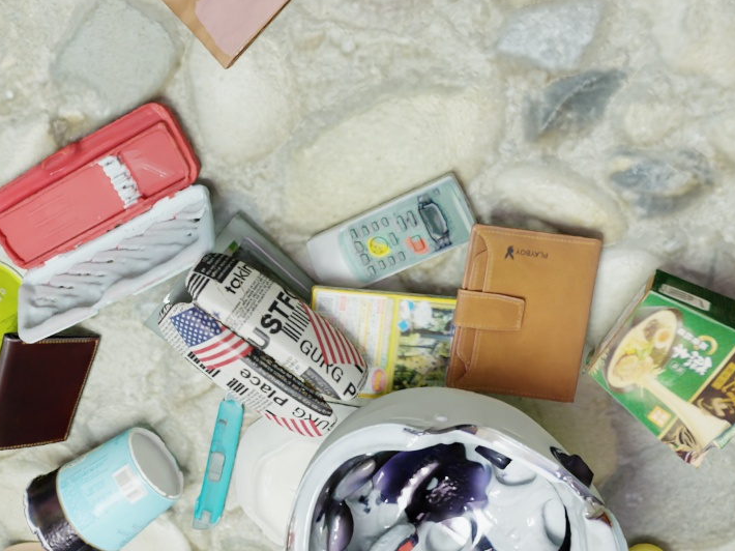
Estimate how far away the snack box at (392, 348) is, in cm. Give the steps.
Opposite edges: (311, 305), (455, 305)
True span across the view ≈ 11.8 cm
Apparent span = 455 − 311 = 144 px
Focal length ≈ 950 px
Distance = focal length × true span / apparent span = 950 × 11.8 / 144 = 77.8 cm
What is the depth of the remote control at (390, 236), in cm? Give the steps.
Opposite edges: (313, 272), (468, 201)
True span across the view ≈ 13.8 cm
Apparent span = √((468 − 313)² + (272 − 201)²) = 170 px
Distance = focal length × true span / apparent span = 950 × 13.8 / 170 = 77.1 cm
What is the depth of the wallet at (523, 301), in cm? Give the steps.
Opposite edges: (531, 230), (509, 395)
True span across the view ≈ 13.0 cm
Apparent span = √((531 − 509)² + (395 − 230)²) = 166 px
Distance = focal length × true span / apparent span = 950 × 13.0 / 166 = 74.4 cm
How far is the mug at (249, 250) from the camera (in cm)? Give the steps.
Opposite edges: (252, 219), (153, 332)
True span across the view ≈ 12.7 cm
Apparent span = √((252 − 153)² + (332 − 219)²) = 150 px
Distance = focal length × true span / apparent span = 950 × 12.7 / 150 = 80.4 cm
